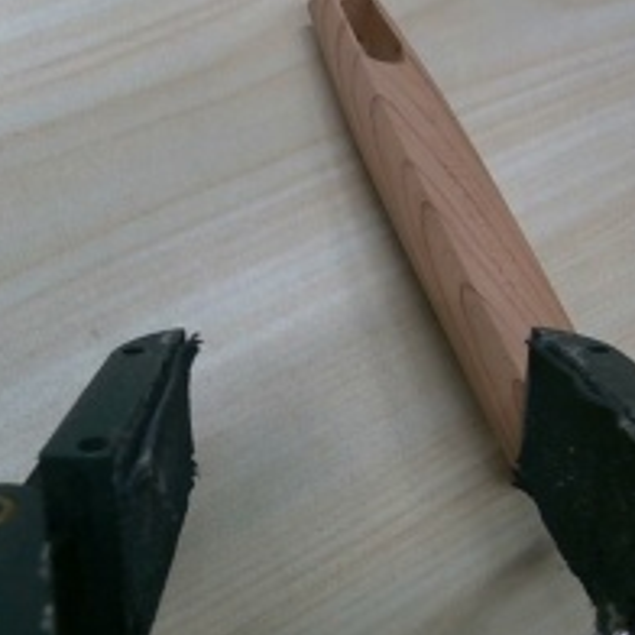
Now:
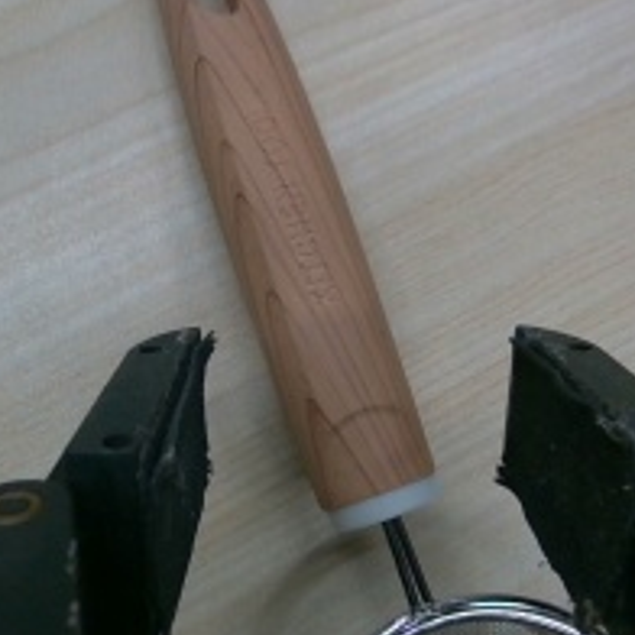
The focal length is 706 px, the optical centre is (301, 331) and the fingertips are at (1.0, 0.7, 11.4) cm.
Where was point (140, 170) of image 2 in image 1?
[311, 202]
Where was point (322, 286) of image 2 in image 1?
[515, 279]
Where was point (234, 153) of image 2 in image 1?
[417, 170]
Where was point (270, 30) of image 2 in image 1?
[430, 80]
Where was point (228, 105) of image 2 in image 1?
[407, 131]
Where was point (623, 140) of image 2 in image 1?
out of view
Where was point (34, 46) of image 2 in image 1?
[212, 101]
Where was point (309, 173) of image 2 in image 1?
[485, 185]
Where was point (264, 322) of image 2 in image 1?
[458, 317]
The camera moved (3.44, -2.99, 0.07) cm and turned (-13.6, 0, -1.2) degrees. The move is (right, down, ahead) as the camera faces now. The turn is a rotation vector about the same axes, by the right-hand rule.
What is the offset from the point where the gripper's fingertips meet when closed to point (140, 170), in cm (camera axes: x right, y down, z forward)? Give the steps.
Match in image 1: (311, 202)
Lens distortion: small
Corrected for the turn = (311, 202) rotated by (13.6, 0, 1.2) degrees = (317, 18)
Parallax in x = 317 − 140 = 177 px
Pixels from centre = 317 − 301 = 16 px
Depth = (focal length × move right − pixels from centre × move ahead) / parallax = (706 × 3.44 − 16 × 0.07) / 177 = (2428.64 − 1.12) / 177 = 2427.52 / 177 = 13.7 cm
Right of the camera = (x − centre x) × depth / focal length = (140 − 301) × 13.7 / 706 = -3.1 cm
Down from the camera = (y − centre y) × depth / focal length = (170 − 331) × 13.7 / 706 = -3.1 cm
Offset = (right, down, depth) − fingertips = (-3.1, -3.1, 13.7) − (1.0, 0.7, 11.4) = (-4.1, -3.8, 2.3) cm
Between the fingers? no
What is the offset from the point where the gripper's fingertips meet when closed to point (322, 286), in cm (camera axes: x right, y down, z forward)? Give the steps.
Match in image 1: (515, 279)
Lens distortion: small
Corrected for the turn = (515, 279) rotated by (13.6, 0, 1.2) degrees = (528, 109)
Parallax in x = 528 − 322 = 206 px
Pixels from centre = 528 − 301 = 227 px
Depth = (focal length × move right − pixels from centre × move ahead) / parallax = (706 × 3.44 − 227 × 0.07) / 206 = (2428.64 − 15.89) / 206 = 2412.75 / 206 = 11.7 cm
Right of the camera = (x − centre x) × depth / focal length = (322 − 301) × 11.7 / 706 = 0.3 cm
Down from the camera = (y − centre y) × depth / focal length = (286 − 331) × 11.7 / 706 = -0.7 cm
Offset = (right, down, depth) − fingertips = (0.3, -0.7, 11.7) − (1.0, 0.7, 11.4) = (-0.7, -1.4, 0.3) cm
Between the fingers? maybe
